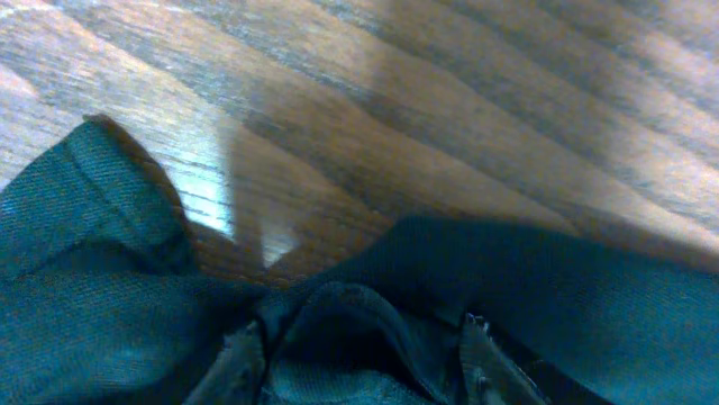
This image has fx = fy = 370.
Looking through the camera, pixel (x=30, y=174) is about 0.083 meters away.
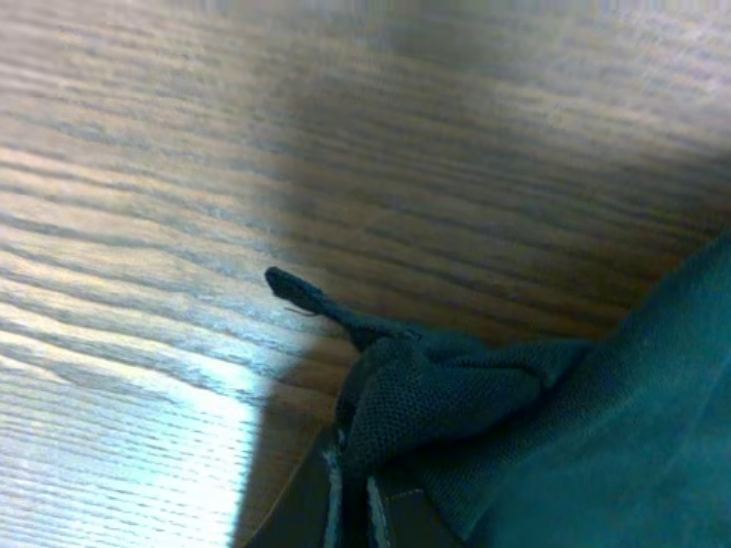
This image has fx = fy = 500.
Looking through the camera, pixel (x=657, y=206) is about 0.187 meters away.
